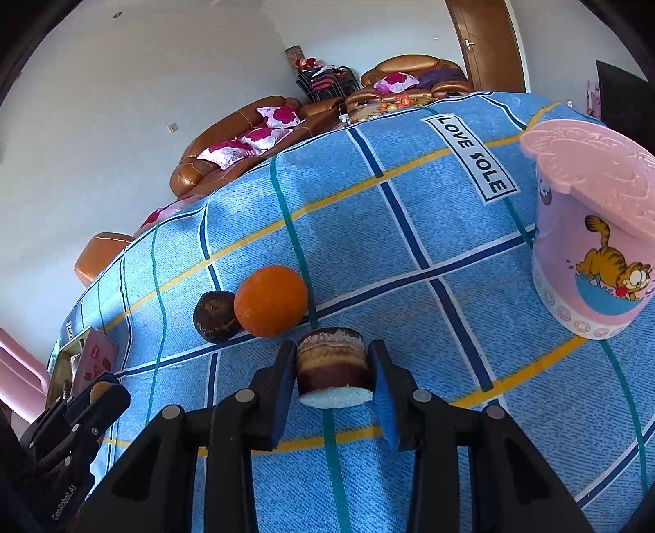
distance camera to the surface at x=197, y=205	9.5 in
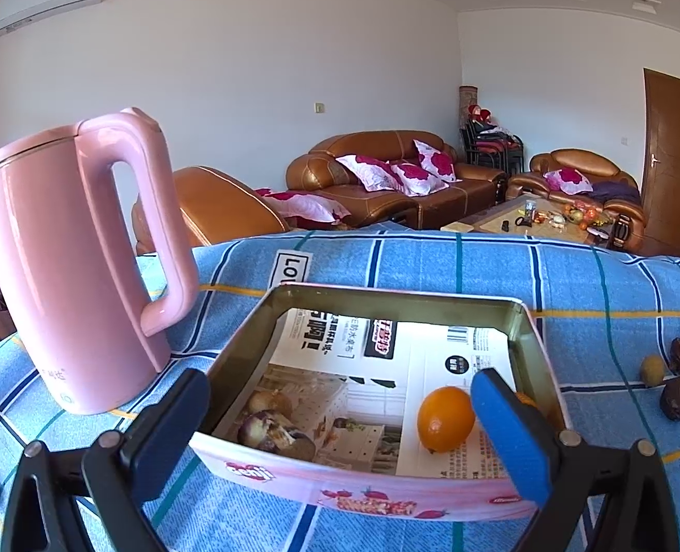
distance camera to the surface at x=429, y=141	119.0 in
